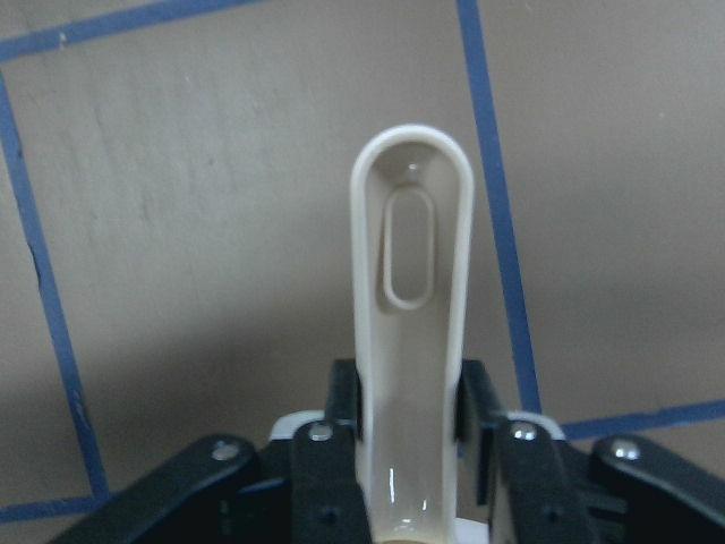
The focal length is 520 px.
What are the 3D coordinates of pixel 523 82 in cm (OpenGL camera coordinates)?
(7.4, 9.0, -24.9)

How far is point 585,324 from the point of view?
10.13 inches

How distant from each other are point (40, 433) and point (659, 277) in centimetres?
32.9

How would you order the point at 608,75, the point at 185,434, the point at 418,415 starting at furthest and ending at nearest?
the point at 185,434 → the point at 608,75 → the point at 418,415

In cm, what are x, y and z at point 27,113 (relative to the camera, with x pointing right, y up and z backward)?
(-17.2, 7.9, -26.4)

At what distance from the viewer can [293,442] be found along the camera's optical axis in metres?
0.10

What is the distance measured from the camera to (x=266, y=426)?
0.27 metres

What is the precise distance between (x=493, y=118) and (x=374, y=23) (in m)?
0.07

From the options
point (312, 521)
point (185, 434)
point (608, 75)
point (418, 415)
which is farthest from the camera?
point (185, 434)

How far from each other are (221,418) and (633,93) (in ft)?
0.85

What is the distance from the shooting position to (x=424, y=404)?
6.29 inches

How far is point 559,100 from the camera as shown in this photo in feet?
0.82

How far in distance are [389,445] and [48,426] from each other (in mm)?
213

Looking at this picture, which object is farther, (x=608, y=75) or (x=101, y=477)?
(x=101, y=477)

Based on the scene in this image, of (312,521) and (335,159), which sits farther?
(335,159)

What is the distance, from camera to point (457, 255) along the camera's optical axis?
0.14 metres

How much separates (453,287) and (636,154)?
0.16 metres

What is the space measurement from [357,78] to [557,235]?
0.404 ft

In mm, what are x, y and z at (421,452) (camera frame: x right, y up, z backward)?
(17, -57, -163)

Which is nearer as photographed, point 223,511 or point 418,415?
point 223,511

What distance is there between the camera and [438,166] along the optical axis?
0.472 ft

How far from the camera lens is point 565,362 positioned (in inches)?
10.21

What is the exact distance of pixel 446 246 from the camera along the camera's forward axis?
14.7 centimetres
